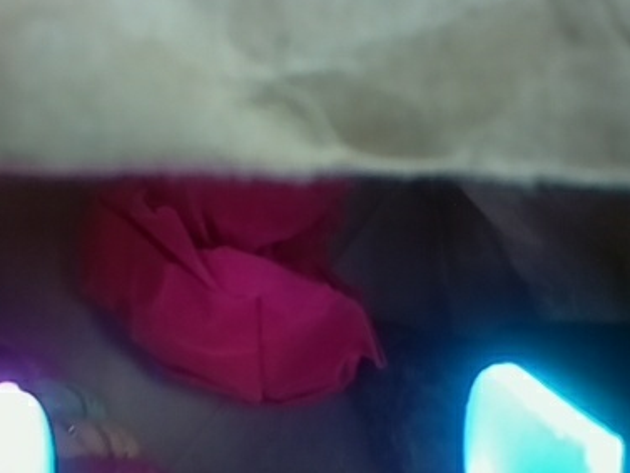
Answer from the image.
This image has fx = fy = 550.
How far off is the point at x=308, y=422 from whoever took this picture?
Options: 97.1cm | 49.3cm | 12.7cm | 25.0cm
12.7cm
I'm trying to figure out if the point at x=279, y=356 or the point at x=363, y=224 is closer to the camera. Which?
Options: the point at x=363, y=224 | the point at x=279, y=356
the point at x=279, y=356
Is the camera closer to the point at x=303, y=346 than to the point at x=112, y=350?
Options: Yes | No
Yes
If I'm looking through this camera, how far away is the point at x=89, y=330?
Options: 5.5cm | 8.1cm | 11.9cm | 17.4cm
11.9cm
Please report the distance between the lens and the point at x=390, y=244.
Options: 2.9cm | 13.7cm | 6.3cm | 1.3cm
13.7cm
